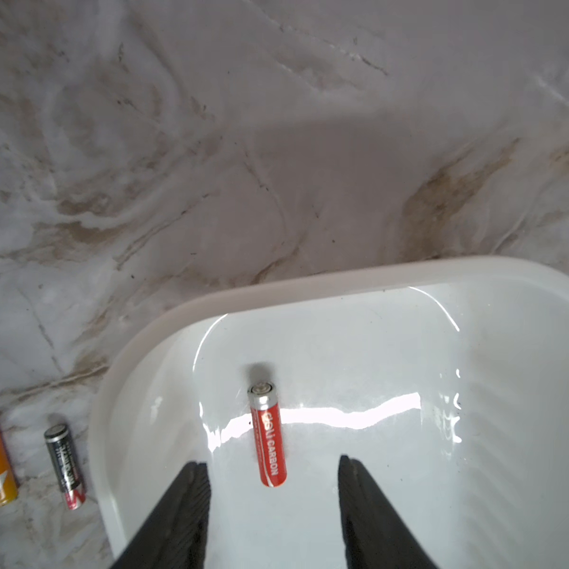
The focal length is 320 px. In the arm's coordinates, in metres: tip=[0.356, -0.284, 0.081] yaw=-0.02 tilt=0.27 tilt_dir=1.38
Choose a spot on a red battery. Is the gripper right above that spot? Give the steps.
Red battery: at (263, 394)
Going straight down, the gripper lands at: (269, 377)
Gap right in the picture: about -0.004 m
Gap up in the picture: about -0.004 m
Picture right, in the arm's axes = (cos(yaw), sin(yaw)) = (cos(-0.02), sin(-0.02)) = (1.000, -0.020)
Picture up, in the arm's axes = (-sin(yaw), cos(yaw)) = (0.020, 1.000)
Move = gap right * picture right + gap up * picture up = -0.004 * (1.000, -0.020) + (-0.004) * (0.020, 1.000) = (-0.004, -0.004) m
Target = tip + move = (0.356, -0.284) + (-0.004, -0.004) = (0.352, -0.288) m
Length of the move = sqrt((-0.004)^2 + (-0.004)^2) = 0.006 m
Lined up (within 0.02 m)? 0.006 < 0.02, so yes
